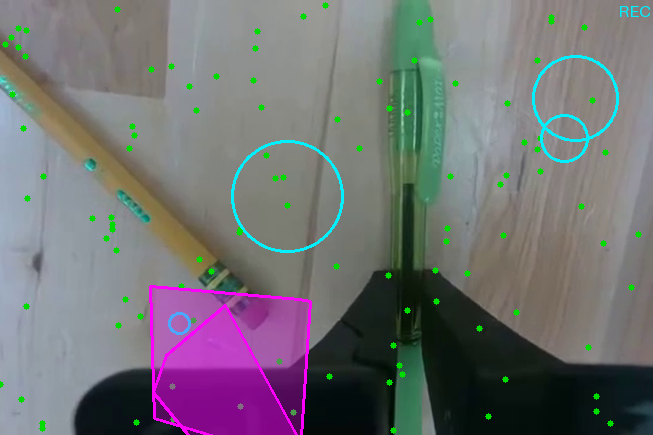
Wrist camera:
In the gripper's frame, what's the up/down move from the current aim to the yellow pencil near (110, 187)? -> In the wrist camera image, the vertical offset of the yellow pencil near (110, 187) from the gripper's pointing line is 2.9 cm up.
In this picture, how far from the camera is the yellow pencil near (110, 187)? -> From the viewpoint of this photo, the yellow pencil near (110, 187) is 9.7 cm away.
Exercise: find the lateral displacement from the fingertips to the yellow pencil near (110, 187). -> The left-right offset of the yellow pencil near (110, 187) with respect to the end effector is 7.4 cm to the left.
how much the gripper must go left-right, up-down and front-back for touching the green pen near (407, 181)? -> The gripper-frame move from the fingertips to the green pen near (407, 181) is 0.0 cm to the right, 3.0 cm up and 0.1 cm back.
